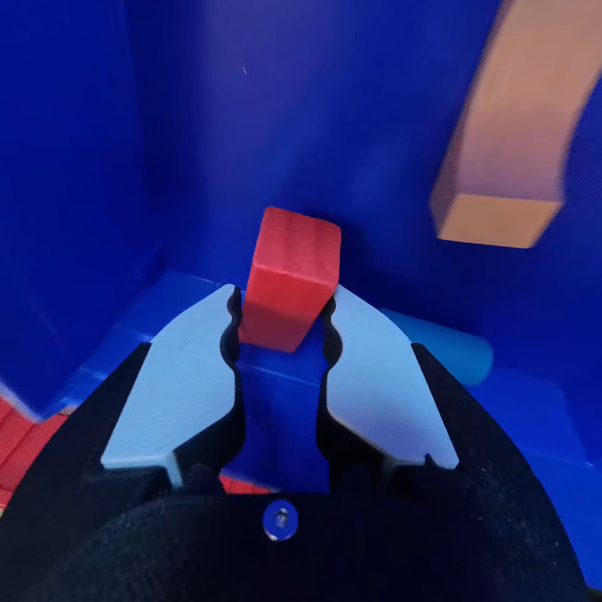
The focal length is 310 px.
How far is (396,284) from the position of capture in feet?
0.558

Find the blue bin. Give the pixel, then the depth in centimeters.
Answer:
(34, 140), 8.9 centimeters

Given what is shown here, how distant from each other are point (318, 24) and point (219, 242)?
0.102 m

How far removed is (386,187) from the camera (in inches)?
5.30

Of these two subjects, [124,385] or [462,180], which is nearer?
[124,385]

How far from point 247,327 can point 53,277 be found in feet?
0.255

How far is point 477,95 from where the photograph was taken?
0.099m

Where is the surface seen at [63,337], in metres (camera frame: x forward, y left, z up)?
(0.127, 0.103, -0.016)

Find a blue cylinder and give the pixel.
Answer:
[447,355]

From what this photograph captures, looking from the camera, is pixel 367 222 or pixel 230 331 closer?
pixel 230 331

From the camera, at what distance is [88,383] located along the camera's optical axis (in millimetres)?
138

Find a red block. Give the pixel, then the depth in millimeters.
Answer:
(292,272), 104 millimeters

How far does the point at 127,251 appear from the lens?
15.0 centimetres

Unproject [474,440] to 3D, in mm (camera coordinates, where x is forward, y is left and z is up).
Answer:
(68, -37, -30)

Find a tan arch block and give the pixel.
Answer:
(503, 132)

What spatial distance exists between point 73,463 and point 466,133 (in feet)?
0.452

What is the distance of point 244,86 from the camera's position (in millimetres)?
116

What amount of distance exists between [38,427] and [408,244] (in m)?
0.461

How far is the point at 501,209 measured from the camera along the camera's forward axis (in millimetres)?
102

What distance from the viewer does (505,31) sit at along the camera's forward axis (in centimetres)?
8.9

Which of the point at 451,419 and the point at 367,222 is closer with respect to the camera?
the point at 451,419
